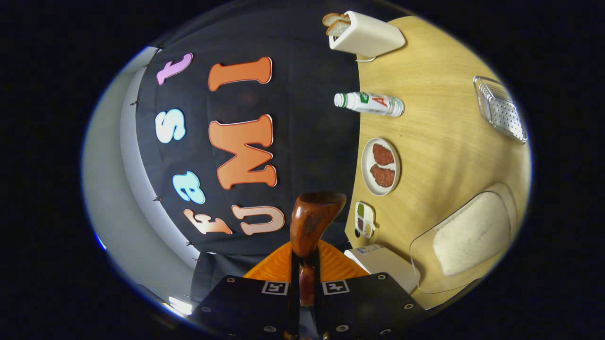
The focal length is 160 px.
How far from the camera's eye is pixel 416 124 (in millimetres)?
285

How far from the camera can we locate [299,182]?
737mm

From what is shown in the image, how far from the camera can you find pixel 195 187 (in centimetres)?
68.0

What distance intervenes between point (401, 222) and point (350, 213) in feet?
1.465

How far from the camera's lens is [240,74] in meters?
0.469

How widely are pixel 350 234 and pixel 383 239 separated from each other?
355mm

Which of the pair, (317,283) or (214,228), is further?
(214,228)

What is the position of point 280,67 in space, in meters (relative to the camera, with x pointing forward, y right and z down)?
(0.478, -0.094, -0.500)

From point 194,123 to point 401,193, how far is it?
0.898m

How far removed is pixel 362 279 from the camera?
63 millimetres

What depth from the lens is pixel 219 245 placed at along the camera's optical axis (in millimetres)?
851

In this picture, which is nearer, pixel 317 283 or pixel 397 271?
pixel 317 283

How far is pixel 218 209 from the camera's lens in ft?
2.450

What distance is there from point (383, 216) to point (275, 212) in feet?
1.782

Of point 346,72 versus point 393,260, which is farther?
point 346,72

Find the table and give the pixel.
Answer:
(439,141)

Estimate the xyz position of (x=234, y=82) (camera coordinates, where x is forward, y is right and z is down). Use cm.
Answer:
(48.3, -29.6, -44.1)

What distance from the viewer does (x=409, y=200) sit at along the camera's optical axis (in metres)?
0.350
